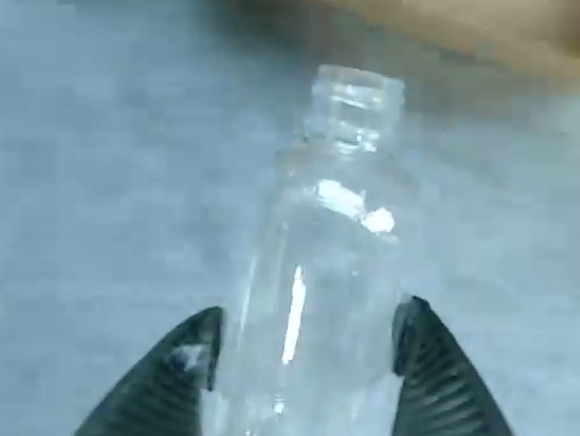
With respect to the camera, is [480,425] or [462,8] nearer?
[480,425]

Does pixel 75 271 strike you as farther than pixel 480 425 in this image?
Yes

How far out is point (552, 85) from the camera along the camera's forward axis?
7.51 inches

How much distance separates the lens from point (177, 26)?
199mm

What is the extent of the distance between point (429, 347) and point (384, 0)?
122 millimetres

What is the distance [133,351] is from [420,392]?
0.152m

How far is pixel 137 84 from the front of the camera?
0.203 metres

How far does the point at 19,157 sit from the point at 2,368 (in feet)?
0.284

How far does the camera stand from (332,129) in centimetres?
19.0

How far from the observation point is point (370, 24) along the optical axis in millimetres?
193

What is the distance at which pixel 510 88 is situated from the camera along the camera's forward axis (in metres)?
0.192

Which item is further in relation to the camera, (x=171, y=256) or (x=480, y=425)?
(x=171, y=256)

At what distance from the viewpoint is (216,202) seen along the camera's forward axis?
206mm

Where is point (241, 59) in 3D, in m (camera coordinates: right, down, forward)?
(-0.018, -0.060, 0.198)

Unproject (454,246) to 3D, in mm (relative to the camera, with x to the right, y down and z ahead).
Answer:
(66, 11, 201)

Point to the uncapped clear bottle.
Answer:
[329, 236]

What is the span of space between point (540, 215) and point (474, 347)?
60 mm

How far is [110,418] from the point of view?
86 millimetres
